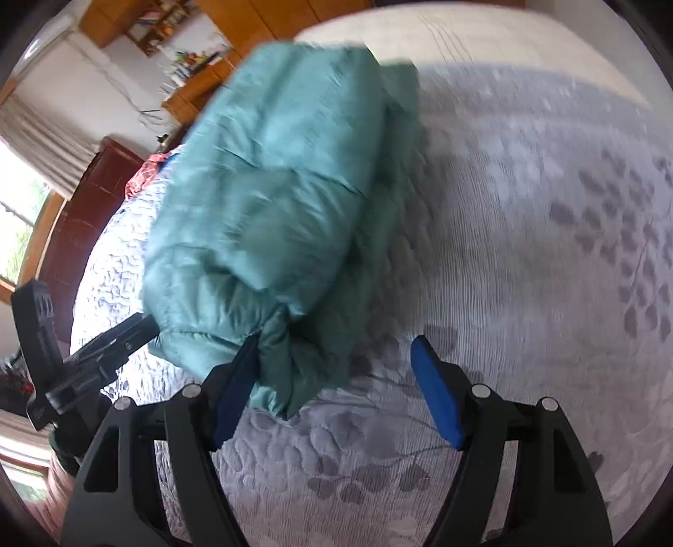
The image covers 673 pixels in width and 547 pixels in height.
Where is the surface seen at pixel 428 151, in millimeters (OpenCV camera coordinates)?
(87, -119, 214)

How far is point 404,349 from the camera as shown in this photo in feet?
0.542

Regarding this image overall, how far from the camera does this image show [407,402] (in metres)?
0.151

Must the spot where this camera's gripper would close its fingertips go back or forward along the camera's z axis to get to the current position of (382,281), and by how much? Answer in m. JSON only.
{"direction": "forward", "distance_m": 0.059}

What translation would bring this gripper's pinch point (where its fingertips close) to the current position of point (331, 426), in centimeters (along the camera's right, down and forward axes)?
(-0.6, 7.0, 3.2)

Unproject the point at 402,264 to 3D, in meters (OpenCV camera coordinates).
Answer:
(0.048, -0.009, 0.187)

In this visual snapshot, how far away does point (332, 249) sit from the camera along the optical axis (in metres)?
0.104

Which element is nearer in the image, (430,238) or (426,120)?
(430,238)

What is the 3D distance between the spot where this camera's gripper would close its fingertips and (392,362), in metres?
0.055

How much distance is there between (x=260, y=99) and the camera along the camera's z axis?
131mm

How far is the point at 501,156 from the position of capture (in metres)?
0.184

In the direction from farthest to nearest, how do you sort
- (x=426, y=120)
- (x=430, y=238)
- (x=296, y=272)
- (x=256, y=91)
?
(x=426, y=120)
(x=430, y=238)
(x=256, y=91)
(x=296, y=272)

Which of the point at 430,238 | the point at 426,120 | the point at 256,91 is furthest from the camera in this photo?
the point at 426,120

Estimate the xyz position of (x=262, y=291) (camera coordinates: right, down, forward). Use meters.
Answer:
(-0.030, 0.006, 0.100)

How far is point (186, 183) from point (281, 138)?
3.25 inches

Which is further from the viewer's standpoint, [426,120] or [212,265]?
[426,120]

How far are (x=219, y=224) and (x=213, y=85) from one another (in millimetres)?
2457

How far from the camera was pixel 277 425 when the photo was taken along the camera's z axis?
6.89 inches

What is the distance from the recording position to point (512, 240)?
0.160 m

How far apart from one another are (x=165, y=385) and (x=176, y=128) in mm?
2634

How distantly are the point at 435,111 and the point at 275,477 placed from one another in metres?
0.388

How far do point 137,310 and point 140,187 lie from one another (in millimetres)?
1054

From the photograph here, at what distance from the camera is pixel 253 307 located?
102 mm

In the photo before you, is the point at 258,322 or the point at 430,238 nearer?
the point at 258,322

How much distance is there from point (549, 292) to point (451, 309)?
7.7 centimetres

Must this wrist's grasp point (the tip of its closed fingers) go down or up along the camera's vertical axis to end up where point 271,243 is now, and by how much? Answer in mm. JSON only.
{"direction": "up", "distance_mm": 49}

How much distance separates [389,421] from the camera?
150mm
